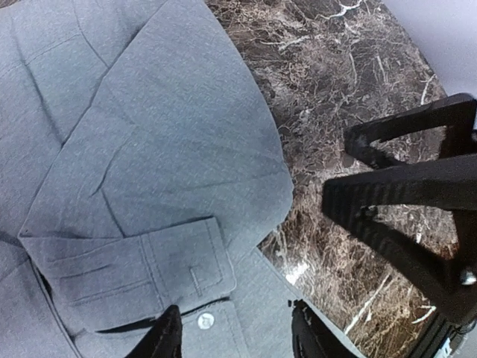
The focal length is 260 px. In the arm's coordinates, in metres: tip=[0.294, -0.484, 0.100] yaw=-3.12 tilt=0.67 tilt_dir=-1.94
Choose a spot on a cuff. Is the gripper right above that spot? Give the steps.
Cuff: pixel (149, 268)
Where the gripper would land: (209, 284)
Offset right in the image ≈ -0.037 m
Offset up in the image ≈ 0.010 m
Image right, in the arm's axes = (cos(yaw), sin(yaw)) = (cos(-3.12), sin(-3.12)) = (-1.000, -0.022)
Image up, in the arm's axes = (-sin(yaw), cos(yaw)) = (0.022, -1.000)
Move = offset right × image right + offset up × image up = -0.037 × (-1.000, -0.022) + 0.010 × (0.022, -1.000) = (0.037, -0.009) m
Target = tip + move = (0.294, -0.484) + (0.037, -0.009) = (0.331, -0.493) m
Distance to move = √(0.037² + (-0.009)²) = 0.038 m
Lined up (within 0.02 m)? 0.038 ≥ 0.02, so no
